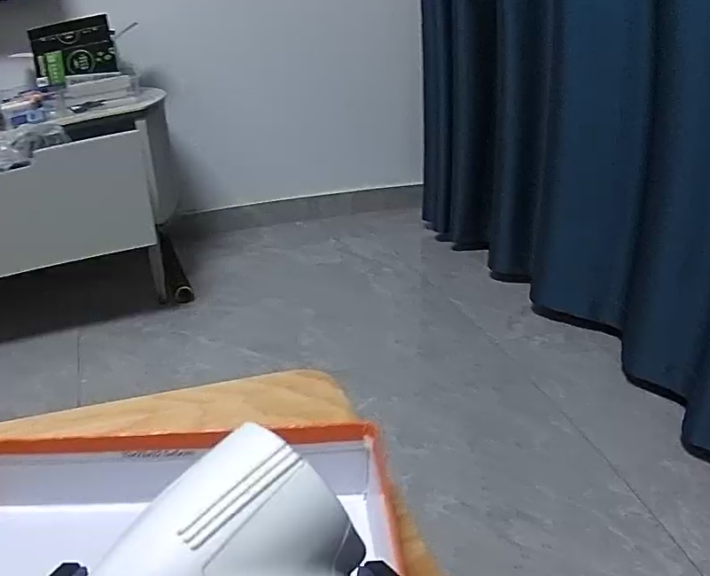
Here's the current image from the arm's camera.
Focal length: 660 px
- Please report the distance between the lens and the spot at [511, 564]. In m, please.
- 0.718 meters
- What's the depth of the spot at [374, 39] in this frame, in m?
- 1.534 meters
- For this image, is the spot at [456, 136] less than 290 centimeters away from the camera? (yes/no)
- Yes
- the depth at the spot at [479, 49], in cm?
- 134.9 centimeters
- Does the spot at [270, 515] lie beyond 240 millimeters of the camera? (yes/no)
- No
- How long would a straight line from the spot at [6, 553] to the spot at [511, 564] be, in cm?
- 60.2 centimeters
